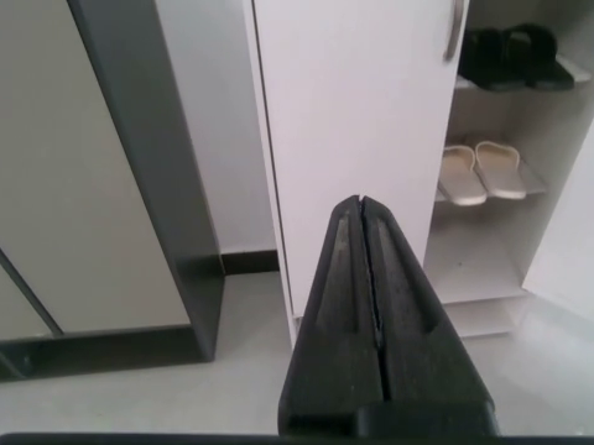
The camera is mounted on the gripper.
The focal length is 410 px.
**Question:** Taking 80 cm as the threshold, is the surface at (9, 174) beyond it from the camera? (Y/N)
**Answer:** N.

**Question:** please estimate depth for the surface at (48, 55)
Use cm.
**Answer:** About 46.5 cm.

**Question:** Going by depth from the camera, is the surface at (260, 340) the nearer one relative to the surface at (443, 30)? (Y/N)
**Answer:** N.

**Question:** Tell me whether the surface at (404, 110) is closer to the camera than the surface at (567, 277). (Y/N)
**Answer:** Y.

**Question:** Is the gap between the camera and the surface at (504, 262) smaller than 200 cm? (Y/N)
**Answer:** Y.

